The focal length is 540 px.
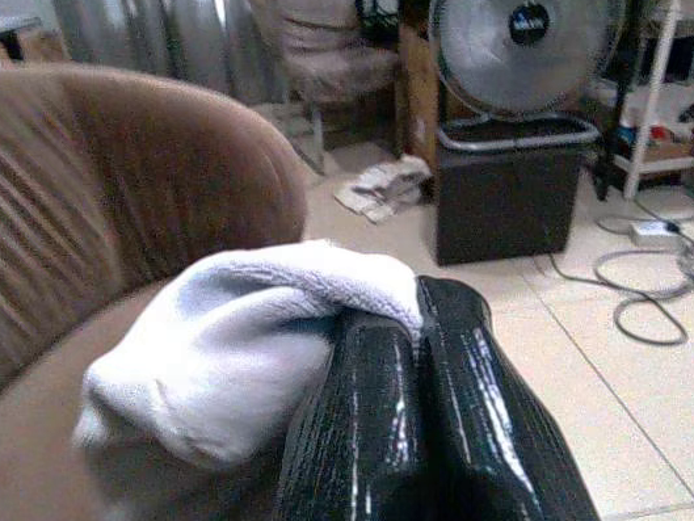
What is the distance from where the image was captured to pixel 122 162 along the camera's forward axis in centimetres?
78.8

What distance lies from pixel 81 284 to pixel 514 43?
1.053m

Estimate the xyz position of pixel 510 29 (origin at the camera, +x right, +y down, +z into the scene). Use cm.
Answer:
(37.7, -53.2, 122.8)

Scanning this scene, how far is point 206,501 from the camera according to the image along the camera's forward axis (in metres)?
0.106

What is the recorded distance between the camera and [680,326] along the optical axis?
46.82 inches

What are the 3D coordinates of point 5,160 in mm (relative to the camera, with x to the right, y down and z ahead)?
(-437, -128, 699)

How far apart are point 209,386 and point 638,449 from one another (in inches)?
41.25

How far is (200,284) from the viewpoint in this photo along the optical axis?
0.099m

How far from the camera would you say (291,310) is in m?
0.085

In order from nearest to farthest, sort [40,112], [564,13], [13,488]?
[13,488], [40,112], [564,13]

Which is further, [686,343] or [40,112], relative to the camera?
[686,343]

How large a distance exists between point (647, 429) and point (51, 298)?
1.001 m

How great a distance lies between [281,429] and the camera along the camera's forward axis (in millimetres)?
89

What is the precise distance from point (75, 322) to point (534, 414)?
80.1cm

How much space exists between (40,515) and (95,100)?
54.8cm

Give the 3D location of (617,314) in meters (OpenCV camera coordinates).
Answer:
(0.628, 0.125, 1.239)

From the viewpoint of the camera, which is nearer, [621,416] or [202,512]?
[202,512]

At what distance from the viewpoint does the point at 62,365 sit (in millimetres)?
685

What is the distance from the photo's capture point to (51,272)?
72.0cm

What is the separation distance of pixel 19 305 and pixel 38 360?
3.04 inches

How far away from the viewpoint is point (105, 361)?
0.107 metres

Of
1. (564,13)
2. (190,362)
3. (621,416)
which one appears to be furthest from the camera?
(564,13)

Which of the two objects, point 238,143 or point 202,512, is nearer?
point 202,512
